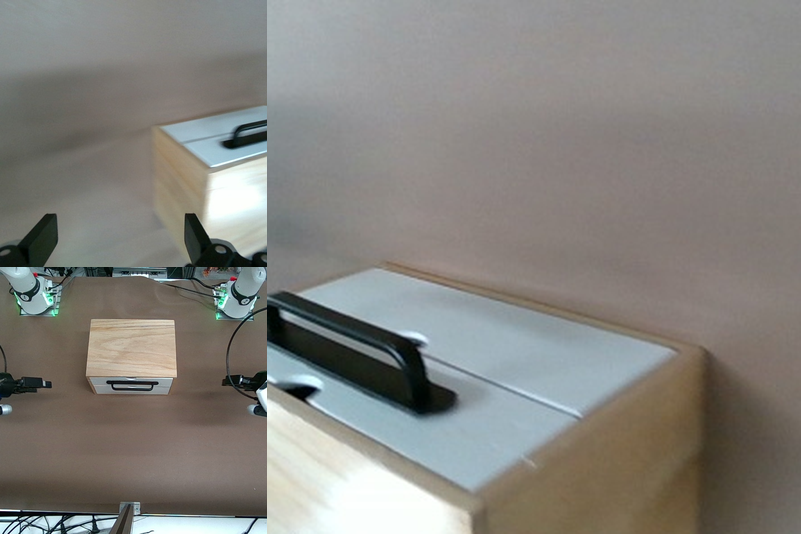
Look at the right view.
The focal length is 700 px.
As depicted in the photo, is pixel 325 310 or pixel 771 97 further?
pixel 325 310

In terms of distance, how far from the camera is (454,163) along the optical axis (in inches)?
21.56

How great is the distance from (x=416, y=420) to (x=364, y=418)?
0.095 feet

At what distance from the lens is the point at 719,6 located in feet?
1.22

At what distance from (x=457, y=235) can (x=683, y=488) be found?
0.865 feet

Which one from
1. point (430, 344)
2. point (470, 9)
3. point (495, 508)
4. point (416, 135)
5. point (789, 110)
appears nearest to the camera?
point (495, 508)

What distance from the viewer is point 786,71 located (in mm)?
357

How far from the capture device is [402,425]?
14.40 inches

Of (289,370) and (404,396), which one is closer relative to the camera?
(404,396)

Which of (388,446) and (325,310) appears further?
(325,310)

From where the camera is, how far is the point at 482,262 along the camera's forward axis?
1.827 ft

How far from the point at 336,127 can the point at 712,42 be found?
15.04 inches

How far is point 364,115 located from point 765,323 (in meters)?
0.39

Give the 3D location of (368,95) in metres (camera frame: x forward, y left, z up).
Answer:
(0.598, 0.140, 0.144)

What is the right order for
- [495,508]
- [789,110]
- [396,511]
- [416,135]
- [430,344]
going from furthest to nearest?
1. [416,135]
2. [430,344]
3. [789,110]
4. [396,511]
5. [495,508]

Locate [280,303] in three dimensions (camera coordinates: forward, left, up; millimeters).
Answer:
(456, 166, -24)

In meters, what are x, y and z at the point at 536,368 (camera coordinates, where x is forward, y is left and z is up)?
(0.420, -0.002, -0.062)

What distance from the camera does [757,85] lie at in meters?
0.37

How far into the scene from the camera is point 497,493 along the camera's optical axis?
310 mm

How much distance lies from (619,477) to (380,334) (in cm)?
15.7

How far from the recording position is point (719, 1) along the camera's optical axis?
0.37 meters

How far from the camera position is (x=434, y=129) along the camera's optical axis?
0.55m

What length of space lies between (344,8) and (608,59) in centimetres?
27.1
